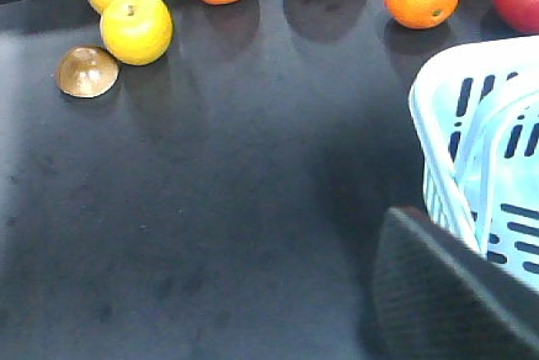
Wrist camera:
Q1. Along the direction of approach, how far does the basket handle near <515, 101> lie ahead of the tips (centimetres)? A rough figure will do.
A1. roughly 31 centimetres

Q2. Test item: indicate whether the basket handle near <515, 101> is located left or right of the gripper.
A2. right

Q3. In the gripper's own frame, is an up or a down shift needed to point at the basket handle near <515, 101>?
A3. down

